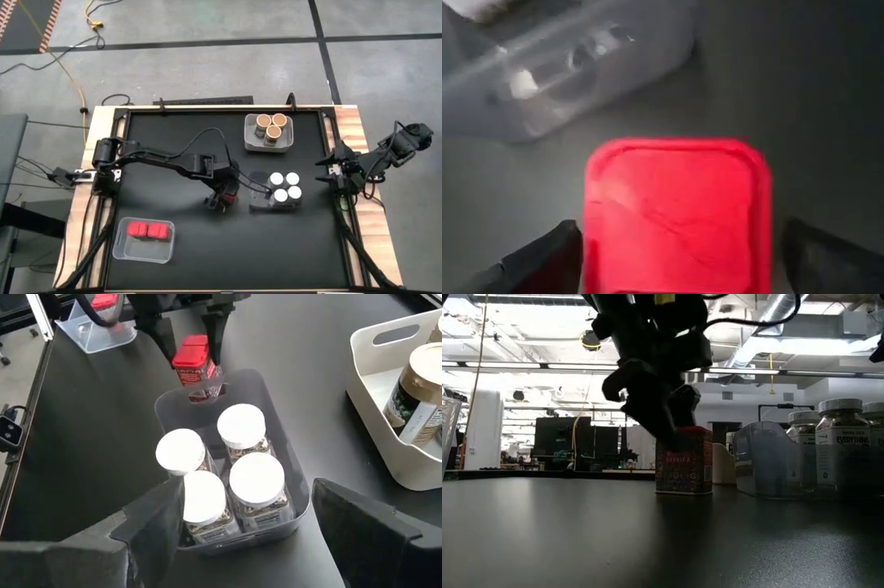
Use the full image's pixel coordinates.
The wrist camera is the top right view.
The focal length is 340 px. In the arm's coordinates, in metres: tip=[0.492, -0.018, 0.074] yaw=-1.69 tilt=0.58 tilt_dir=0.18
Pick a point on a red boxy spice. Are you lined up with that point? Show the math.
Red boxy spice: pixel (672, 248)
Where the gripper would land: (681, 236)
Offset right in the picture ~ 0.000 m
Offset up in the picture ~ -0.004 m
Picture right, in the arm's axes = (cos(yaw), sin(yaw)) = (cos(-1.69), sin(-1.69)) = (-0.119, -0.993)
Picture up, in the arm's axes = (-sin(yaw), cos(yaw)) = (0.993, -0.119)
Move = offset right * picture right + offset up * picture up = 0.000 * (-0.119, -0.993) + (-0.004) * (0.993, -0.119) = (-0.004, 0.000) m
Target = tip + move = (0.492, -0.018) + (-0.004, 0.000) = (0.488, -0.018) m
Distance to move = sqrt((-0.004)**2 + 0.000**2) = 0.004 m
Lined up (within 0.02 m)? 0.004 < 0.02, so yes
